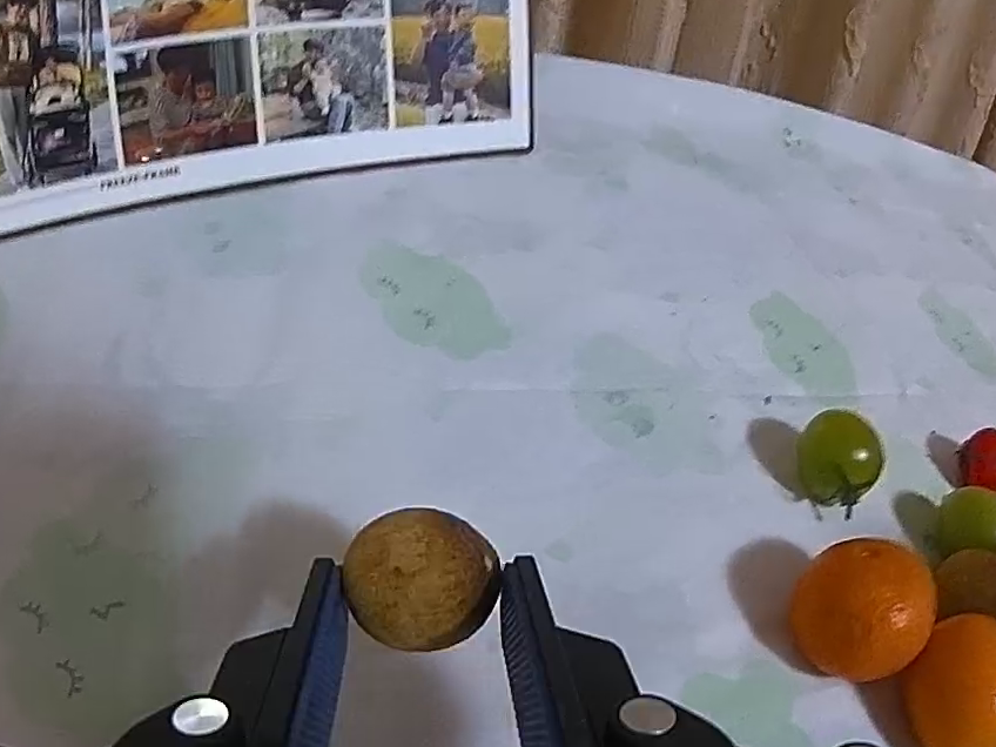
Confirm or deny: the brown fruit near column 421, row 576 is wider than 1.4 cm.
=> yes
Tell me the distance from the camera to the brown fruit near column 421, row 576. No need to be exact.
=> About 11 cm.
